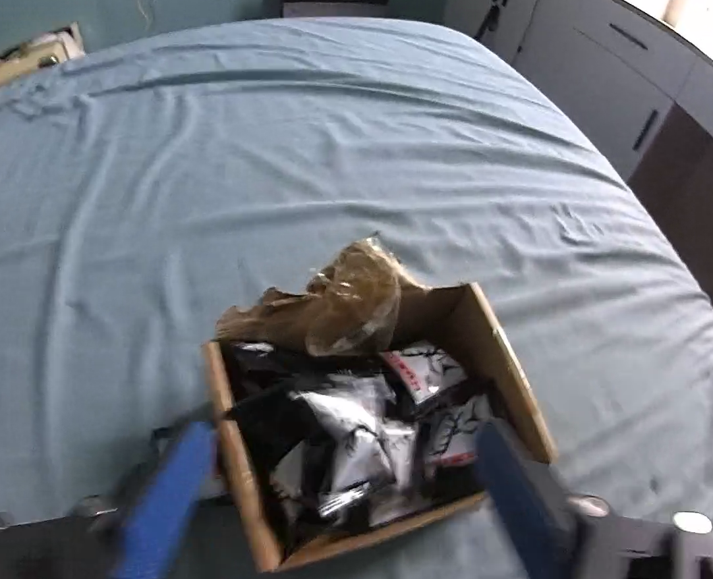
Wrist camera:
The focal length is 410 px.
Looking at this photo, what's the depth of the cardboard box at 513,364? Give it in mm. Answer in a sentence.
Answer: From where the picture was taken, the cardboard box at 513,364 is about 236 mm away.
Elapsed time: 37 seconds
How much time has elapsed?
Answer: 37 seconds
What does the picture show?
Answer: A gripper is held over an open box of small black and white packets, with rumpled blue-grey fabric around it.
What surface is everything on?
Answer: It is on a bed covered with a blue-grey sheet.
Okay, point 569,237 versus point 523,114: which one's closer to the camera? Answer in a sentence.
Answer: Of point 523,114 and point 569,237, the one nearer the lens is point 569,237.
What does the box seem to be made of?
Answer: Brown cardboard
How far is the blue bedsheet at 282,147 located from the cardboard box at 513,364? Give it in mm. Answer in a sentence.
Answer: In the real scene, the blue bedsheet at 282,147 and the cardboard box at 513,364 are separated by 355 mm, point to point.
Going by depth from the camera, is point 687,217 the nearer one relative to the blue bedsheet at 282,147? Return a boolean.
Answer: false
